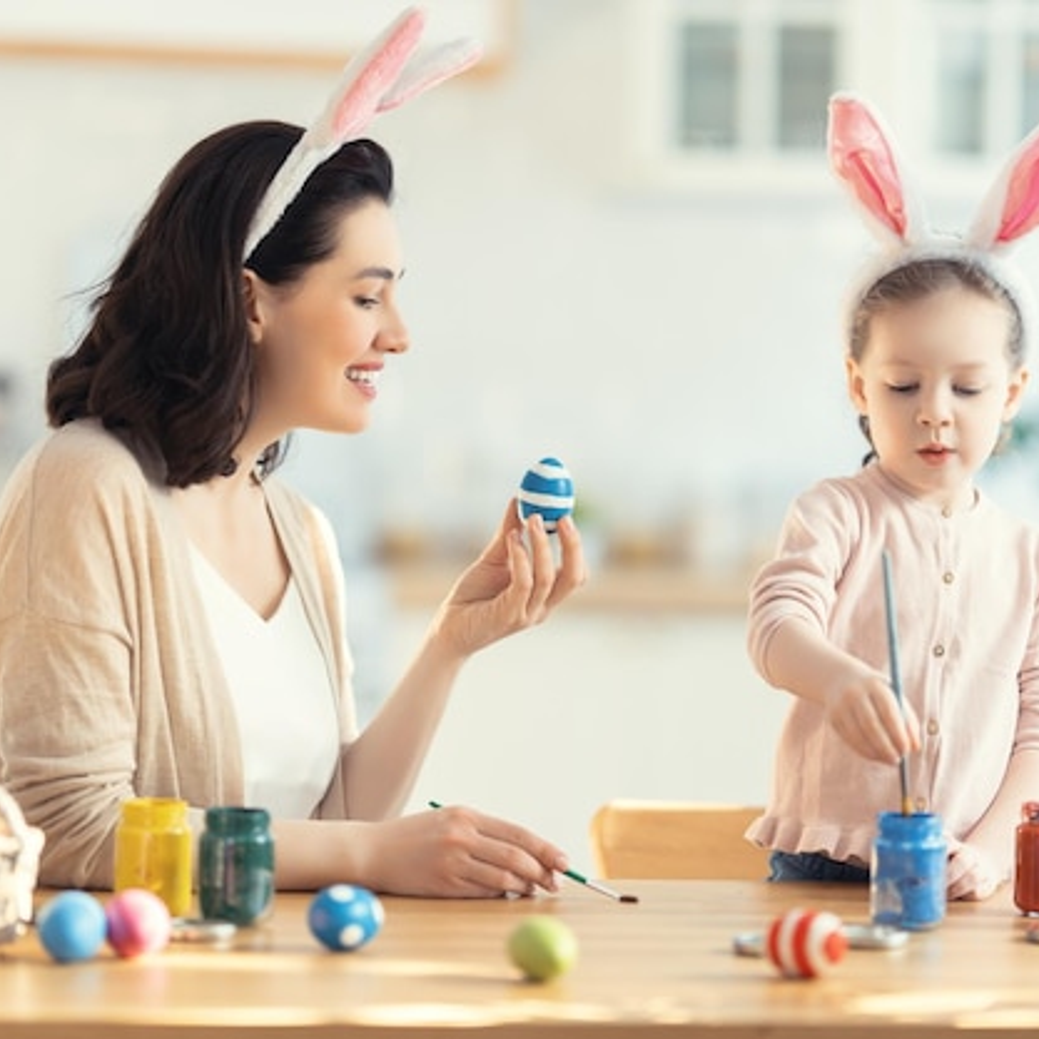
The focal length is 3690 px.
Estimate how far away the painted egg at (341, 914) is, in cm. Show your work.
Endpoints: (307, 916), (384, 916)
Physical span ≈ 5.4 cm
Apparent span = 384 − 307 = 77 px
Distance from the camera = focal length × physical span / apparent span = 3690 × 5.4 / 77 = 258.8 cm
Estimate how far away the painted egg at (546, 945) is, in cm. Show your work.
Endpoints: (506, 949), (578, 949)
Physical span ≈ 4.8 cm
Apparent span = 578 − 506 = 72 px
Distance from the camera = focal length × physical span / apparent span = 3690 × 4.8 / 72 = 246.0 cm
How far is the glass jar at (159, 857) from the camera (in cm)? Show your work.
Endpoints: (172, 797), (172, 916)
Physical span ≈ 8.6 cm
Apparent span = 916 − 797 = 119 px
Distance from the camera = focal length × physical span / apparent span = 3690 × 8.6 / 119 = 266.7 cm
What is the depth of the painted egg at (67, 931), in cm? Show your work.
Endpoints: (71, 890), (71, 964)
Physical span ≈ 5.0 cm
Apparent span = 964 − 890 = 74 px
Distance from the camera = focal length × physical span / apparent span = 3690 × 5.0 / 74 = 249.3 cm
